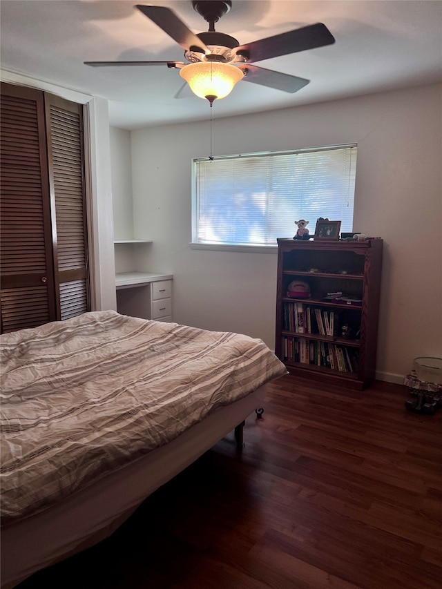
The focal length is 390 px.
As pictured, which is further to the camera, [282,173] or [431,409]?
[282,173]

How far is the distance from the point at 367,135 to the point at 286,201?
0.91 meters

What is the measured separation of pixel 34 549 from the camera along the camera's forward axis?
1.16 m

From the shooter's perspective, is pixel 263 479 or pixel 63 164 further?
pixel 63 164

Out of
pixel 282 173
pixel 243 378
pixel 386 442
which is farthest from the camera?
pixel 282 173

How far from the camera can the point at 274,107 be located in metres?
3.66

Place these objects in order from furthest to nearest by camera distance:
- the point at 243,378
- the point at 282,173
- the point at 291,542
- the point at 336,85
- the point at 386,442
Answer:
the point at 282,173, the point at 336,85, the point at 386,442, the point at 243,378, the point at 291,542

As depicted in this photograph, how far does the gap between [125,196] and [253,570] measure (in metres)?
4.13

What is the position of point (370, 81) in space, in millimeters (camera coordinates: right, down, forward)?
(1127, -1609, 2971)

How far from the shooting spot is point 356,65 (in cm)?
266

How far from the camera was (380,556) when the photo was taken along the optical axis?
1599mm

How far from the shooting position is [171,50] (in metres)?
2.50

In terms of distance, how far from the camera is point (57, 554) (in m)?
1.22

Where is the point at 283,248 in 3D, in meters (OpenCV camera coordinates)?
(0.56, -0.41, 3.55)

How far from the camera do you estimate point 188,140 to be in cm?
433

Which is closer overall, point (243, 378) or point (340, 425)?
point (243, 378)

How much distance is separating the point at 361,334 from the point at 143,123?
3.21 metres

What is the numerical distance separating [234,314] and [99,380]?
8.37ft

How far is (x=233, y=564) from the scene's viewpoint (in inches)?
61.1

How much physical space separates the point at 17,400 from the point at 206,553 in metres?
0.99

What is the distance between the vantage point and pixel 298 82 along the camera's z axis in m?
2.24

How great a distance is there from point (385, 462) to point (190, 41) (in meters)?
2.40

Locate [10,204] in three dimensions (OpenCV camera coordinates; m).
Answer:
(-1.56, -0.67, 2.92)
